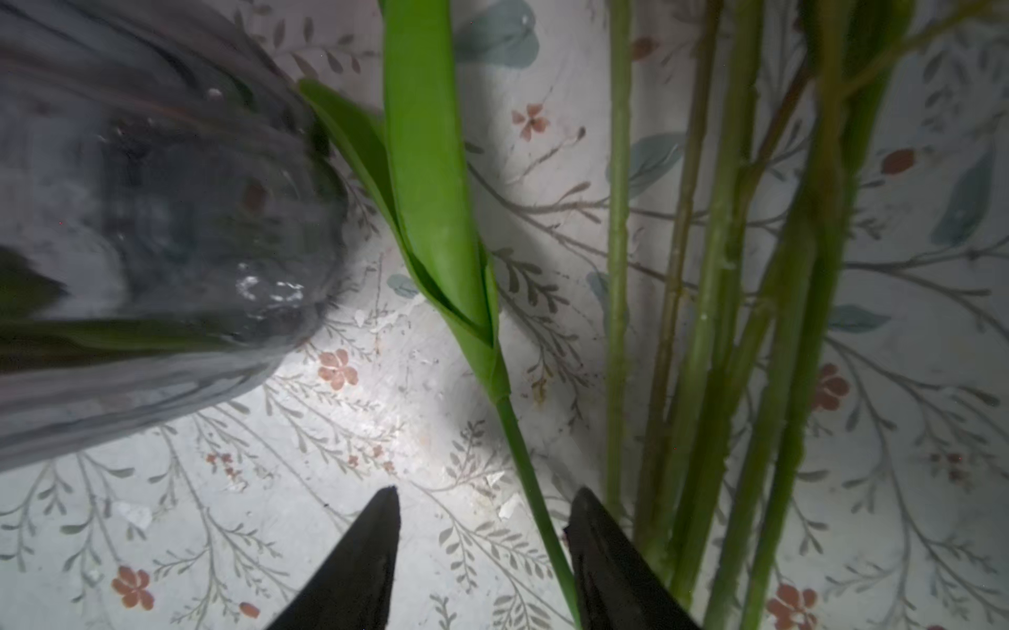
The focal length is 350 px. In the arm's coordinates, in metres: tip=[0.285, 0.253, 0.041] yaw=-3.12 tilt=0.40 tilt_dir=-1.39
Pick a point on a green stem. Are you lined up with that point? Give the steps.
Green stem: pixel (670, 290)
Going straight down, the gripper lands at: (488, 451)
Error right in the image ≈ 0.059 m
Error up in the image ≈ 0.055 m
Image right, in the arm's axes = (cos(yaw), sin(yaw)) = (cos(-3.12), sin(-3.12)) = (-1.000, -0.022)
Image up, in the arm's axes = (-sin(yaw), cos(yaw)) = (0.022, -1.000)
Move = error right * image right + error up * image up = 0.059 * (-1.000, -0.022) + 0.055 * (0.022, -1.000) = (-0.058, -0.056) m
New position = tip + move = (0.285, 0.253) + (-0.058, -0.056) = (0.227, 0.197) m
Length of the move = sqrt((-0.058)^2 + (-0.056)^2) = 0.081 m
Lined up (within 0.02 m)? 0.081 >= 0.02, so no
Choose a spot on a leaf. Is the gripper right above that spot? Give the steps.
Leaf: pixel (495, 40)
Going straight down, the gripper lands at: (488, 451)
Error right in the image ≈ 0.002 m
Error up in the image ≈ 0.127 m
Image right, in the arm's axes = (cos(yaw), sin(yaw)) = (cos(-3.12), sin(-3.12)) = (-1.000, -0.022)
Image up, in the arm's axes = (-sin(yaw), cos(yaw)) = (0.022, -1.000)
Move = error right * image right + error up * image up = 0.002 * (-1.000, -0.022) + 0.127 * (0.022, -1.000) = (0.001, -0.127) m
New position = tip + move = (0.285, 0.253) + (0.001, -0.127) = (0.286, 0.126) m
Length of the move = sqrt(0.001^2 + (-0.127)^2) = 0.127 m
Lined up (within 0.02 m)? 0.127 >= 0.02, so no
